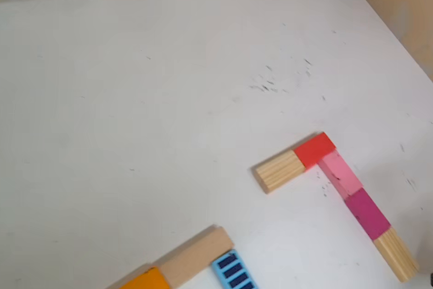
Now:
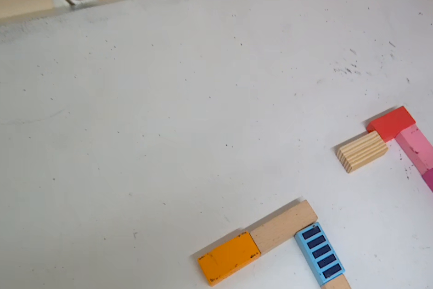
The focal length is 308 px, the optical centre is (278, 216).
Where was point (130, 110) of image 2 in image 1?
[11, 133]
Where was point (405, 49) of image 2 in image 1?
[321, 67]
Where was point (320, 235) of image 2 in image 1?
[237, 262]
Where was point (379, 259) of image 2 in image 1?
[299, 281]
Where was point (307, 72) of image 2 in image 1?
[222, 89]
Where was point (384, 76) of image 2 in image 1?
[300, 94]
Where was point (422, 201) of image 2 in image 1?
[339, 219]
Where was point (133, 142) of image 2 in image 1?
[15, 171]
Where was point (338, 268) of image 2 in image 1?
out of view
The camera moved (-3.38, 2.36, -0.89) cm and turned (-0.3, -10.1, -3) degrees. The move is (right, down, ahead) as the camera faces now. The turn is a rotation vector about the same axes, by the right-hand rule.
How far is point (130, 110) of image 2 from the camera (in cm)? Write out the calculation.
In image 1: (11, 133)
Lens distortion: small, but non-square pixels can throw off triangulation
Estimated depth ≈ 36.3 cm
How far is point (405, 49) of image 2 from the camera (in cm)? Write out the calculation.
In image 1: (321, 67)
Lens distortion: small, but non-square pixels can throw off triangulation
Estimated depth ≈ 47.7 cm
